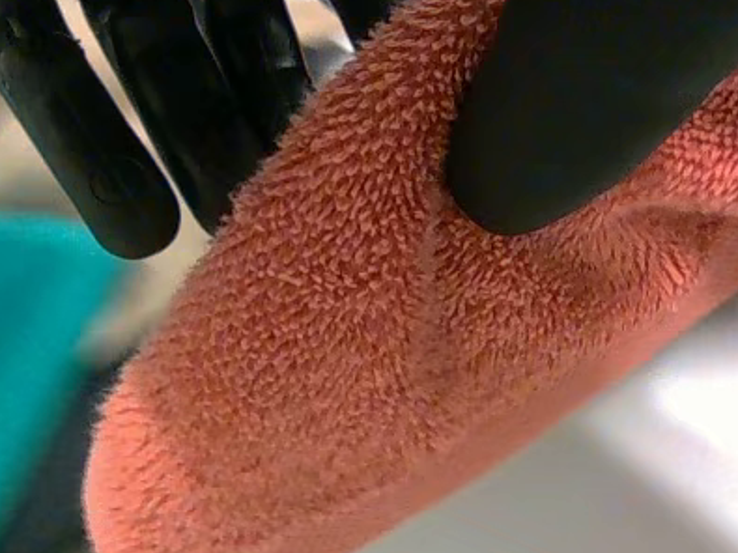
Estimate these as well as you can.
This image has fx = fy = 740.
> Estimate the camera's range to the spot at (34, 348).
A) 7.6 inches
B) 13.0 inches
A
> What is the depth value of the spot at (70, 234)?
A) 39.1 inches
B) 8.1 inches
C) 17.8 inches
B
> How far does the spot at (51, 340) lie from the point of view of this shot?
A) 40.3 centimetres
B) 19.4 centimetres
B
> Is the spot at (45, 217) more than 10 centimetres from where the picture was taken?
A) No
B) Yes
B
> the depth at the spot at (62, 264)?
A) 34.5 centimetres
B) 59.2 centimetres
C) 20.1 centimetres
C
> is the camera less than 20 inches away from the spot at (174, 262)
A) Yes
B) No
A
